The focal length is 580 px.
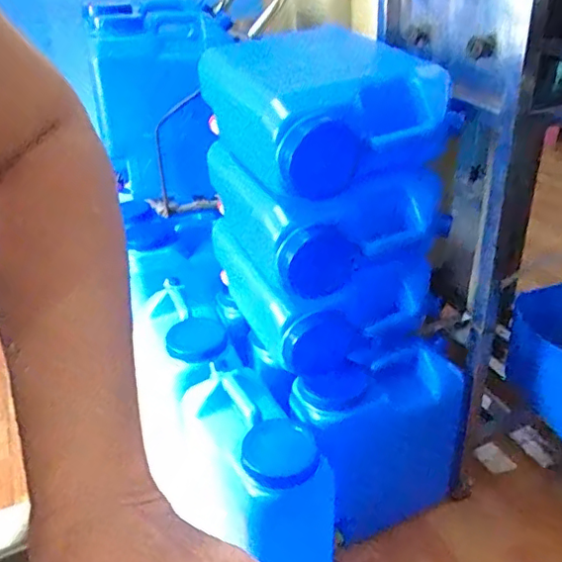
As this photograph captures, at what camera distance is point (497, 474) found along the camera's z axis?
147.2cm

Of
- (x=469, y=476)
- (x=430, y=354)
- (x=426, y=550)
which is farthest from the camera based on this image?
(x=469, y=476)

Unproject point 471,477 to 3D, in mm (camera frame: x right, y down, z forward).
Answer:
(467, 482, 1427)

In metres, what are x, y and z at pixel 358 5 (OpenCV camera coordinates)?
(0.180, -0.637, 1.344)

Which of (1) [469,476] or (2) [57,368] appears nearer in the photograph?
(2) [57,368]

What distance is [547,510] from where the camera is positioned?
1.391 meters

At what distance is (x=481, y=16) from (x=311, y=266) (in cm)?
47.5

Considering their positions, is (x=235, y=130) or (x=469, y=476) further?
(x=469, y=476)

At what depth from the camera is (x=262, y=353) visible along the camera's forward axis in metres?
1.228

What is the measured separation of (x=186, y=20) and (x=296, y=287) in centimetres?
83.2

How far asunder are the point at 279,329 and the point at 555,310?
2.367ft

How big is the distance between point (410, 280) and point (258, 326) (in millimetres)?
316

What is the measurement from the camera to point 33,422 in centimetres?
25.8

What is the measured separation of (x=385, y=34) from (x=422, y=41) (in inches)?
6.25

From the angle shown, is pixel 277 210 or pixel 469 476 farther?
pixel 469 476

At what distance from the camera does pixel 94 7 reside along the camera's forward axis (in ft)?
4.912

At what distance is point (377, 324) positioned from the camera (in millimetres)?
1136

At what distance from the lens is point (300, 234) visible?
3.078 feet

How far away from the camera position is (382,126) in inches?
35.64

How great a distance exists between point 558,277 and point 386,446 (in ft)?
2.086

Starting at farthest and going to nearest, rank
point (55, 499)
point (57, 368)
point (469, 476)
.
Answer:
point (469, 476)
point (57, 368)
point (55, 499)

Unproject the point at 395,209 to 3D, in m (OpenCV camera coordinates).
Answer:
(0.203, -0.127, 1.032)

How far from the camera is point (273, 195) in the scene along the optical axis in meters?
0.963
